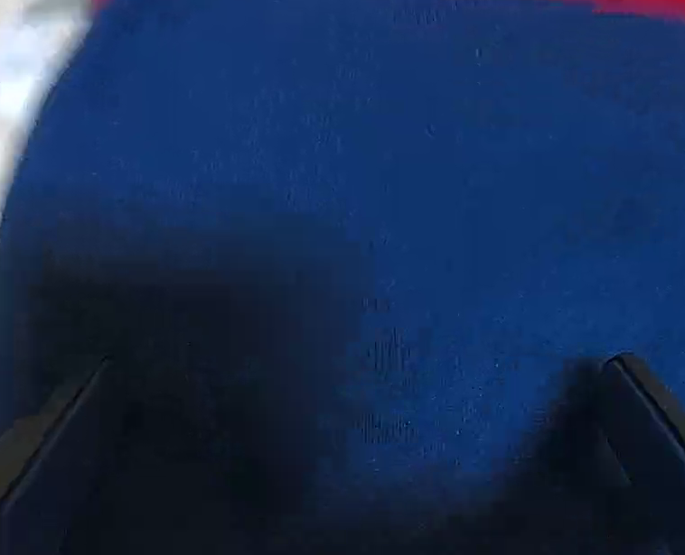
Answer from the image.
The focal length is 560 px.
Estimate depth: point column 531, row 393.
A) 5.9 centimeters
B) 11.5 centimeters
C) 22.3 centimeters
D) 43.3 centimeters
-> B
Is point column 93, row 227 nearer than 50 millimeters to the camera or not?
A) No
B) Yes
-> A
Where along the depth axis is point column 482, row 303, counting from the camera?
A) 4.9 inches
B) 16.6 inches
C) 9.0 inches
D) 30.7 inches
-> A
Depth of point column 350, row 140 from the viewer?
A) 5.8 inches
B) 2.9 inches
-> A
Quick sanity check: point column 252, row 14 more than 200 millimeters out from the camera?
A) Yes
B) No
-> B
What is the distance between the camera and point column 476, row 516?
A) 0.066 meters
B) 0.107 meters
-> B
